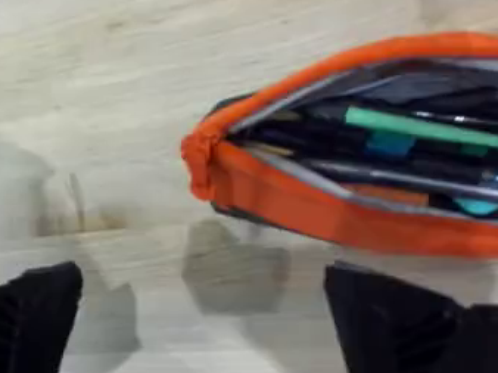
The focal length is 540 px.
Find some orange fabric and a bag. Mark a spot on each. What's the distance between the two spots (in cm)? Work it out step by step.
Orange fabric: pixel (233, 180), depth: about 29.2 cm
Bag: pixel (420, 148), depth: about 29.0 cm
Gap across the image: about 10.2 cm
Depth gap = 29.2 - 29.0 = 0.2 cm
Distance = sqrt(gap across the image^2 + depth gap^2) = sqrt(10.2^2 + 0.2^2) = 10.2 cm
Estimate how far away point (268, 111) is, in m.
0.265
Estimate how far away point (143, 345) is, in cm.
39.3
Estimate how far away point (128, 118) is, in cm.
38.7
